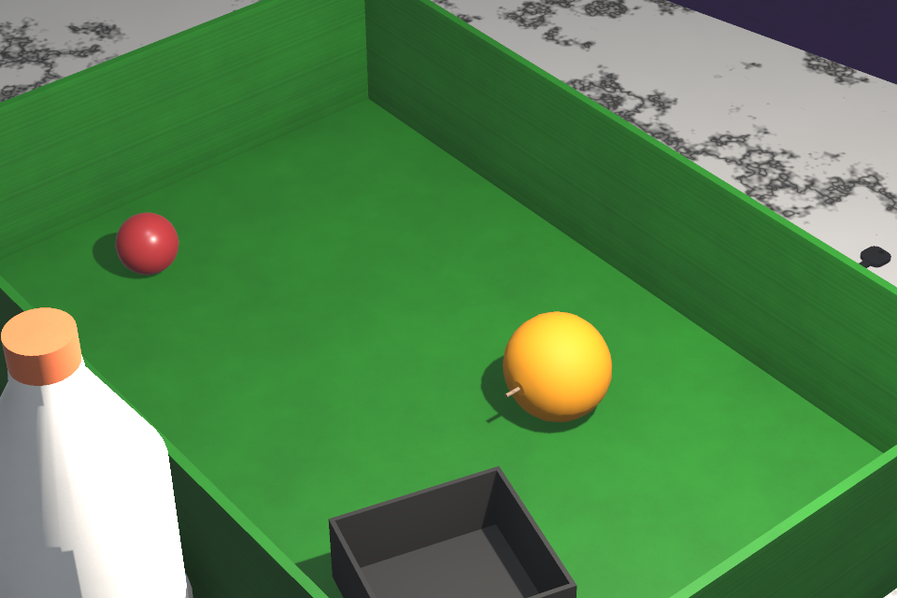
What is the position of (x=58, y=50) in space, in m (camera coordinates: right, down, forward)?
(-0.319, -0.203, 1.497)

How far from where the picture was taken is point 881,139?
4.560 feet

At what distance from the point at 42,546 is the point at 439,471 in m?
0.394

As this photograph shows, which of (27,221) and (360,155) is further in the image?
(360,155)

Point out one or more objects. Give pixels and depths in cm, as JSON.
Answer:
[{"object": "ball", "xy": [147, 243], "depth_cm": 123.3}]

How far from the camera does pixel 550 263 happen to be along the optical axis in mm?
1269

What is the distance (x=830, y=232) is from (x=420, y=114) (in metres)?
0.317

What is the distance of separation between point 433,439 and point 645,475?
132mm

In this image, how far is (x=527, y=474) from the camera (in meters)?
1.108

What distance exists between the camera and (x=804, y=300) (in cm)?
112.0

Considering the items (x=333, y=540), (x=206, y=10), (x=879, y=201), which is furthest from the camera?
(x=206, y=10)

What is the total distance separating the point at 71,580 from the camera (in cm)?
76.4

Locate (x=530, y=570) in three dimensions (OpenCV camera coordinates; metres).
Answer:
(0.046, 0.153, 1.034)

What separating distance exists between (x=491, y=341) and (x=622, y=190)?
13.4 centimetres

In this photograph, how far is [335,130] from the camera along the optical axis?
4.590 ft

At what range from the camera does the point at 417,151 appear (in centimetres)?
137.6

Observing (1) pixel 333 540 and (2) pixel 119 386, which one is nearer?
(1) pixel 333 540

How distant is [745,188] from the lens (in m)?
1.342
